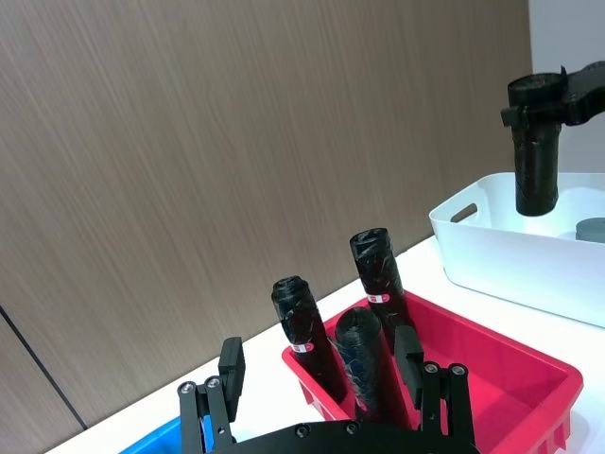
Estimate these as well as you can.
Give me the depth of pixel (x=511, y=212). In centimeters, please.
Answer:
The depth is 63.2 cm.
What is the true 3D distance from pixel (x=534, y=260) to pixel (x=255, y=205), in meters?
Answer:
roughly 0.376 m
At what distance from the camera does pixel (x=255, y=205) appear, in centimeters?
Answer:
Depth: 56.8 cm.
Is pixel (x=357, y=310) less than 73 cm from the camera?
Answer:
yes
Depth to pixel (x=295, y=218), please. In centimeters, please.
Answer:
Around 60.2 cm.
